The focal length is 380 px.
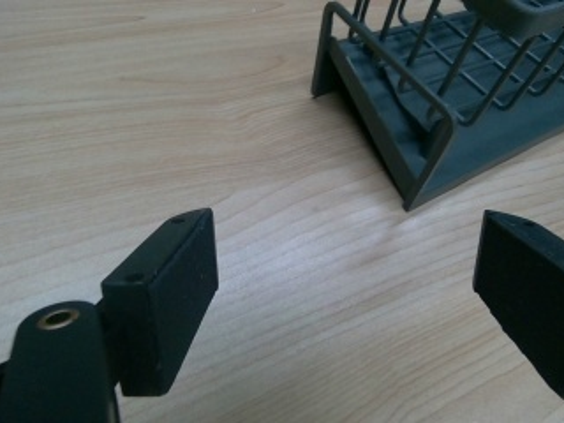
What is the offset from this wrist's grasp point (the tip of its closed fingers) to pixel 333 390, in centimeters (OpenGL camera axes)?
(0.2, -6.2, -3.5)

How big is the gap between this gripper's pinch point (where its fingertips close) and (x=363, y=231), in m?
0.08

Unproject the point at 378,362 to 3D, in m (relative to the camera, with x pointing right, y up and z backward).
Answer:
(0.040, -0.062, -0.155)

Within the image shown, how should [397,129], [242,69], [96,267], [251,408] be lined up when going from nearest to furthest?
[251,408], [96,267], [397,129], [242,69]

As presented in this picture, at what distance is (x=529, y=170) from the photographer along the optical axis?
0.22 meters

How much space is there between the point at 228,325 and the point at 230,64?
6.36 inches

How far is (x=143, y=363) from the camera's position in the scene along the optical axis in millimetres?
67

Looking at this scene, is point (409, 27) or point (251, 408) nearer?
point (251, 408)

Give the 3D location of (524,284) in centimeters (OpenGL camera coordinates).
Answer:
(4.9, -1.5, -7.3)

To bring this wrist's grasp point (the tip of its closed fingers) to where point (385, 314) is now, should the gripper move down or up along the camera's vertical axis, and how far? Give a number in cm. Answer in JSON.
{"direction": "down", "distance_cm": 3.8}

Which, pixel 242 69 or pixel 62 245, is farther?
pixel 242 69

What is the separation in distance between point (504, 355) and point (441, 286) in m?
0.04

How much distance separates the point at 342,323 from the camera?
163 millimetres

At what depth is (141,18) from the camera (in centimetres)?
25.7

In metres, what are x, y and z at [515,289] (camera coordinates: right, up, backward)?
(0.049, -0.016, -0.076)

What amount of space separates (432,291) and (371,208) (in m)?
0.05

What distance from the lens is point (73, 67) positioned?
225 millimetres

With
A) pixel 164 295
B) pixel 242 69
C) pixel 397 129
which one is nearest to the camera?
pixel 164 295

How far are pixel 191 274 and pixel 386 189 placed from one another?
14.7cm

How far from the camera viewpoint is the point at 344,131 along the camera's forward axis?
0.22m

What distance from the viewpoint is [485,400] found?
0.481 ft

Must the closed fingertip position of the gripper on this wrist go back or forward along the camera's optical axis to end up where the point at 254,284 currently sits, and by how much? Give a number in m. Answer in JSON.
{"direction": "forward", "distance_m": 0.056}

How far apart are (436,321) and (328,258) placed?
0.06m

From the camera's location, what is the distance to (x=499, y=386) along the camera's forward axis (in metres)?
0.15

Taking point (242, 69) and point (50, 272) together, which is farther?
point (242, 69)

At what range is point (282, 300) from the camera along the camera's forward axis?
16.6 centimetres

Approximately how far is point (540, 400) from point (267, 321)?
0.384 ft
